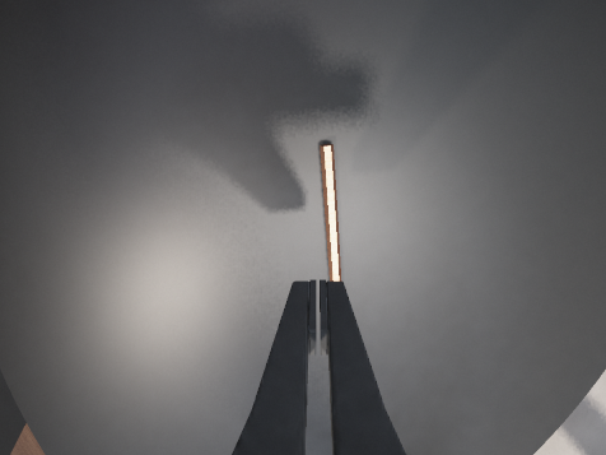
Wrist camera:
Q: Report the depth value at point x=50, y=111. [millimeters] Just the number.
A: 122
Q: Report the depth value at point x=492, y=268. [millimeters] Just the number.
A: 167
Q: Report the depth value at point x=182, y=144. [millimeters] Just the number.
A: 134
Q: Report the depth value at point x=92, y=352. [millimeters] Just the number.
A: 174
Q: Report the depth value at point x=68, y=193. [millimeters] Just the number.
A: 137
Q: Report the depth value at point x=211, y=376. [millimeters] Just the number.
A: 184
